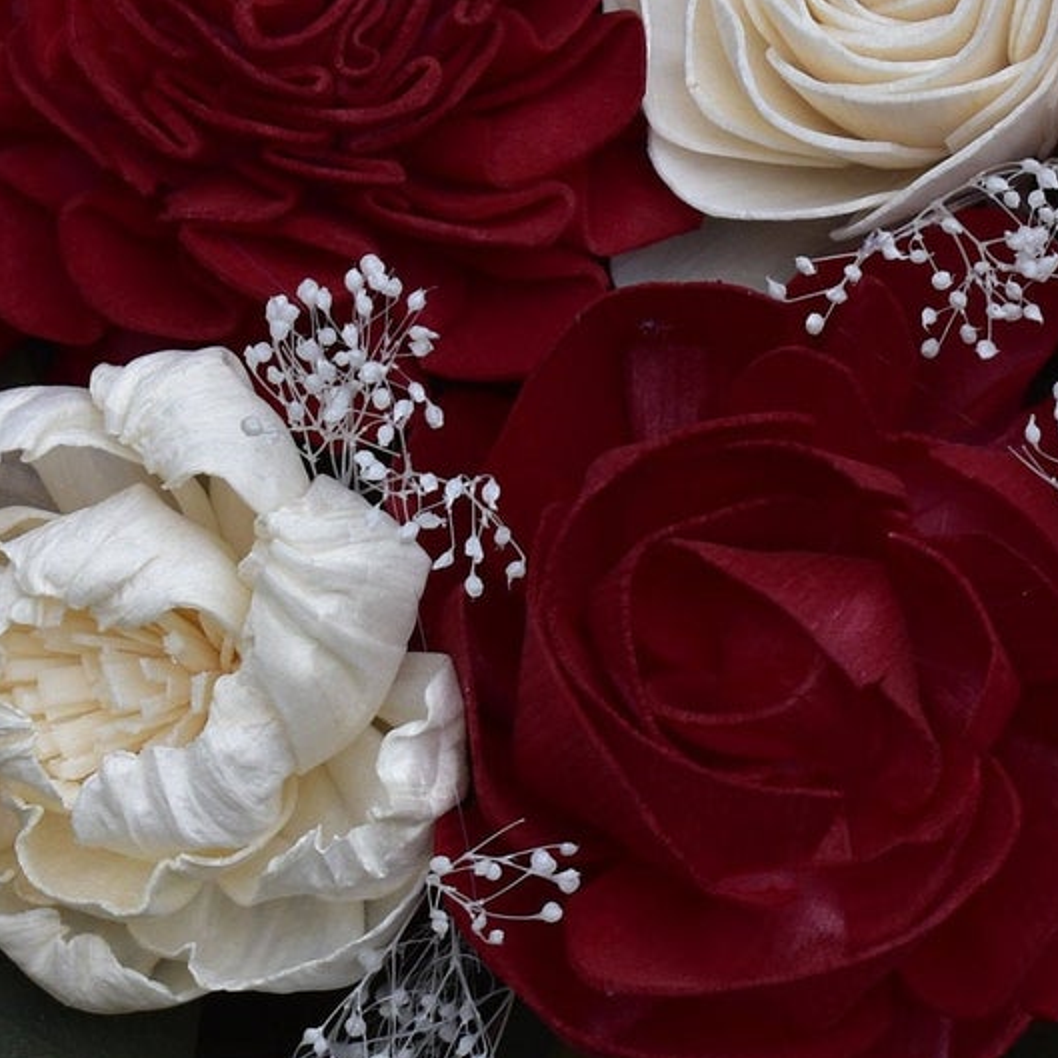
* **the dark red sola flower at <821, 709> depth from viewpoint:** 36.7 cm
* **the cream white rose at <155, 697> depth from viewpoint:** 38.1 cm
